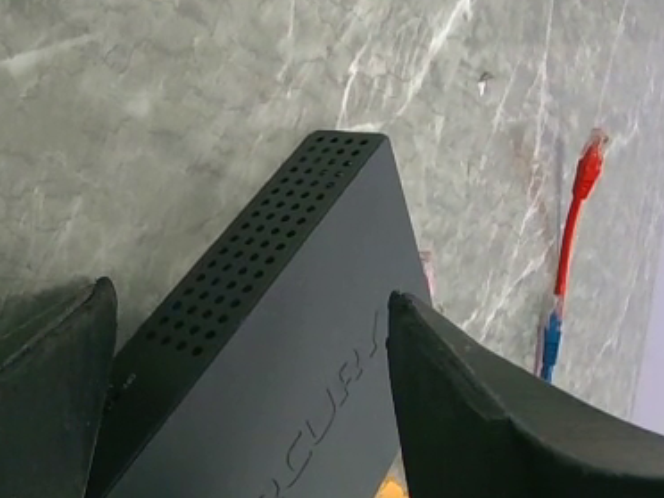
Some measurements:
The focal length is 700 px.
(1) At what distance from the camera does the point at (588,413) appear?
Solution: Roughly 88 mm.
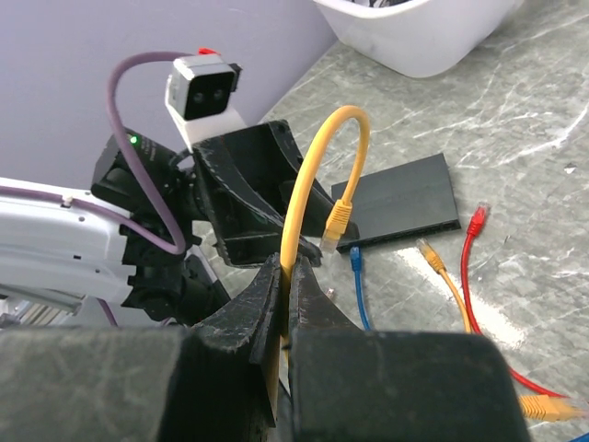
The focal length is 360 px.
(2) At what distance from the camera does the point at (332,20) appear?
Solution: Roughly 635 mm.
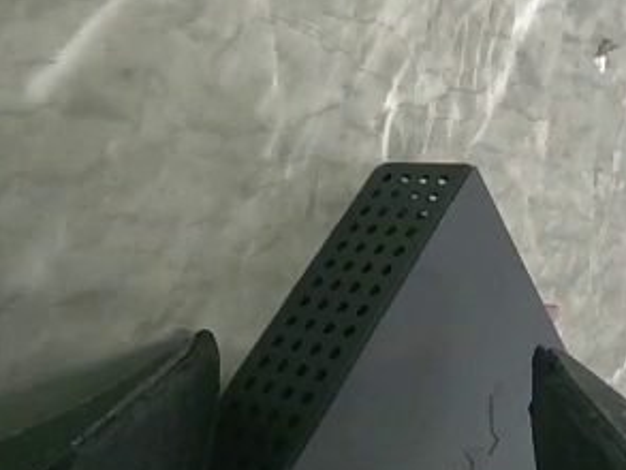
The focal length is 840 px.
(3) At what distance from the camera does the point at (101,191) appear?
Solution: Roughly 140 mm.
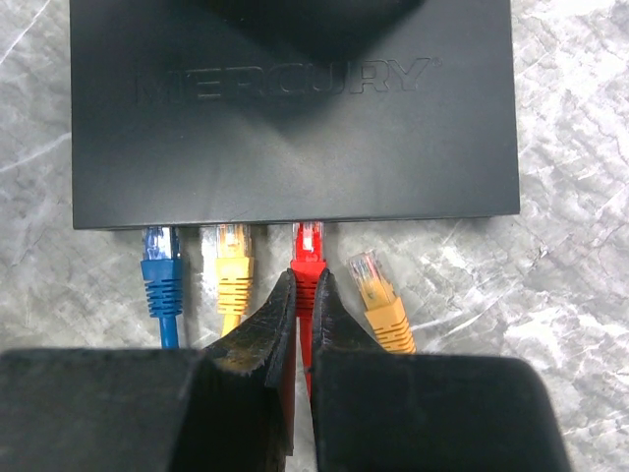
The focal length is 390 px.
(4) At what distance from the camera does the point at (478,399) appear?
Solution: Roughly 31 mm.
